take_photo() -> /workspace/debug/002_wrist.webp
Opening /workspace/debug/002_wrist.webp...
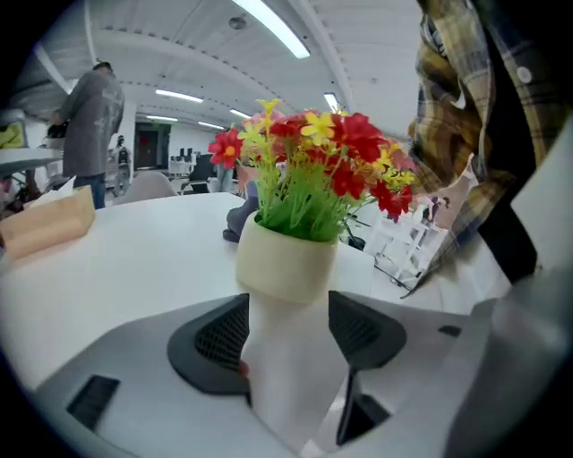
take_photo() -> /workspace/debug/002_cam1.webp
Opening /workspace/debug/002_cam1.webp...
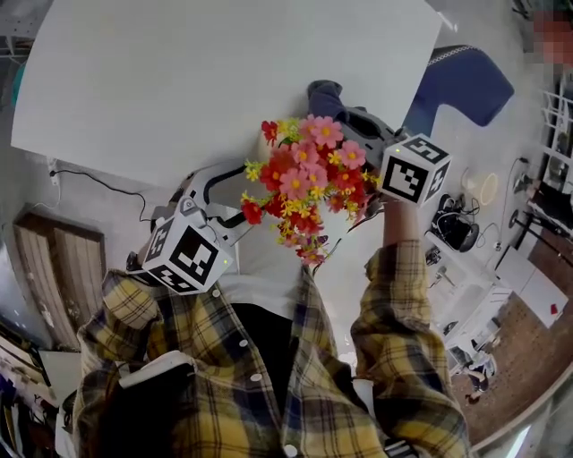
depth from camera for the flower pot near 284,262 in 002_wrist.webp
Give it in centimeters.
13.6
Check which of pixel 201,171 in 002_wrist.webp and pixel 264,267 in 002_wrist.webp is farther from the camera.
pixel 201,171 in 002_wrist.webp
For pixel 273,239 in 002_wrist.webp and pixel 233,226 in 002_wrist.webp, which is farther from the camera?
pixel 233,226 in 002_wrist.webp
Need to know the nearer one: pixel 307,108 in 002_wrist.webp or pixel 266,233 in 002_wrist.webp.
pixel 266,233 in 002_wrist.webp
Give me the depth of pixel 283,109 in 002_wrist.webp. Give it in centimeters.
326.6
